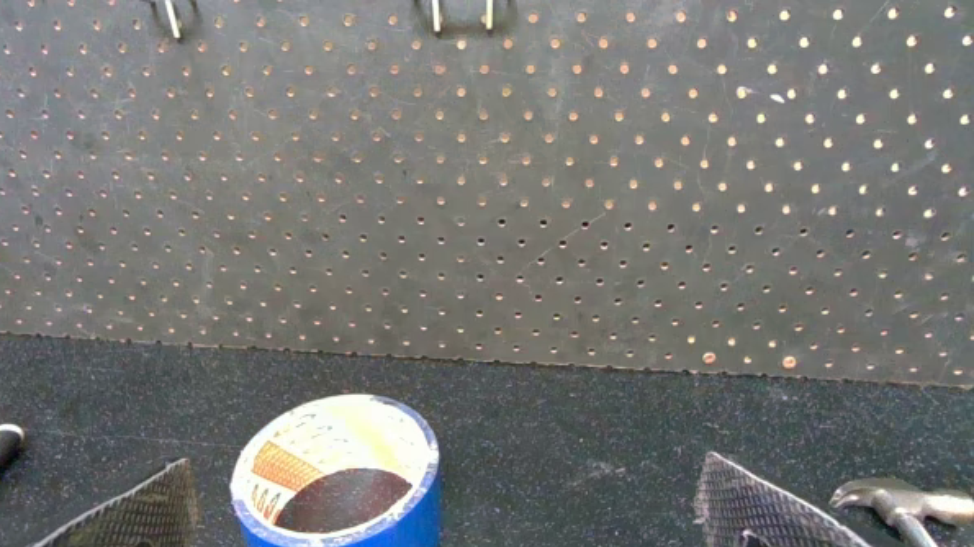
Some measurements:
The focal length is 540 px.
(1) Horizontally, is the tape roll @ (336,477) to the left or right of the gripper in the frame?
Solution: Left.
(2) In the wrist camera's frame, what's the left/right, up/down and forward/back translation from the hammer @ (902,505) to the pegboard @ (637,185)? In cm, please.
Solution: Left: 10.9cm, up: 16.6cm and forward: 5.5cm.
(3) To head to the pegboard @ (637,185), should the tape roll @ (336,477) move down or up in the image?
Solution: Up.
